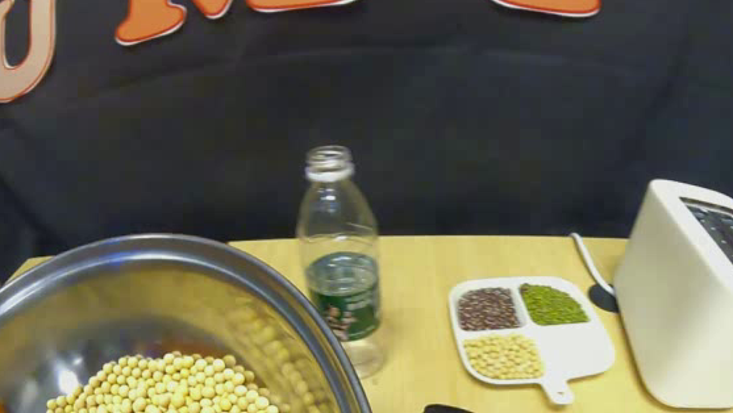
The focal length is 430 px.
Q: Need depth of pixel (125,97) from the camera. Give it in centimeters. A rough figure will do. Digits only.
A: 51
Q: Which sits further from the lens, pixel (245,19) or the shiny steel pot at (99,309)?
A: pixel (245,19)
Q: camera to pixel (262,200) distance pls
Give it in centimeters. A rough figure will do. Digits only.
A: 62
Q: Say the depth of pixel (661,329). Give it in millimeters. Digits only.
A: 278
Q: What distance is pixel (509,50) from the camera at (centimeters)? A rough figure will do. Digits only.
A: 51
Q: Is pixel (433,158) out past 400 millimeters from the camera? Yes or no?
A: Yes
